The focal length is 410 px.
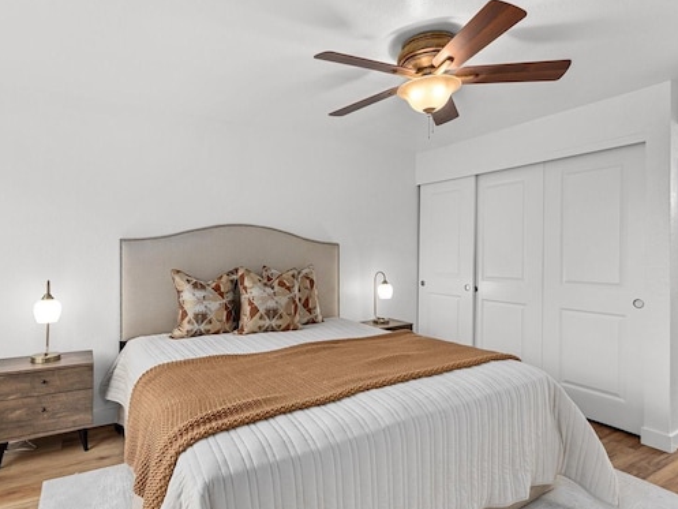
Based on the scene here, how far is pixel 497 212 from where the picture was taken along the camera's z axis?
12.9ft

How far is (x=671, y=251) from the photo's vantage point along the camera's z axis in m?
2.84

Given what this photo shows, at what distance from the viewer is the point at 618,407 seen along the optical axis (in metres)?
3.12

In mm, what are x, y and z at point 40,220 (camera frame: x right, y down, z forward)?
(-2026, -231, 2633)

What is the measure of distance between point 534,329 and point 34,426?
12.1 feet

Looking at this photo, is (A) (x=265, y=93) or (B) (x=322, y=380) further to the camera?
(A) (x=265, y=93)

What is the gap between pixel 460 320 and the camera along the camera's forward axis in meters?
4.20

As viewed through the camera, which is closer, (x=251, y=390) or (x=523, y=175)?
(x=251, y=390)

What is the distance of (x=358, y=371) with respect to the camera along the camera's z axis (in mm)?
1976

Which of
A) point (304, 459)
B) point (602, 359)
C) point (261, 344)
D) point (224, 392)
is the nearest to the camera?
point (304, 459)

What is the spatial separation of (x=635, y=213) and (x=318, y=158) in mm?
2474

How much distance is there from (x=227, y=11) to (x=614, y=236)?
2957 millimetres

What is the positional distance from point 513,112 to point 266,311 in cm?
246

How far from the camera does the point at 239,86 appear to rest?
271 centimetres

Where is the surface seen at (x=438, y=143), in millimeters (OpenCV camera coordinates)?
(977, -1099, 4262)

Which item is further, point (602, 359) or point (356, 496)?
point (602, 359)

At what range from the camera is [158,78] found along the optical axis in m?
2.53

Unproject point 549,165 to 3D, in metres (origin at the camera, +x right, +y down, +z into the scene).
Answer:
(1.69, -0.72, 3.54)

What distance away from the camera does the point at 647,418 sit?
290 centimetres

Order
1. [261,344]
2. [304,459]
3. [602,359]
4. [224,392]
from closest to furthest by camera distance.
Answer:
[304,459], [224,392], [261,344], [602,359]

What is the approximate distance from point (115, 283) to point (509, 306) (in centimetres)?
329

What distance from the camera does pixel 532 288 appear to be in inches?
143

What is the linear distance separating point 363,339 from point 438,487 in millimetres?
1183
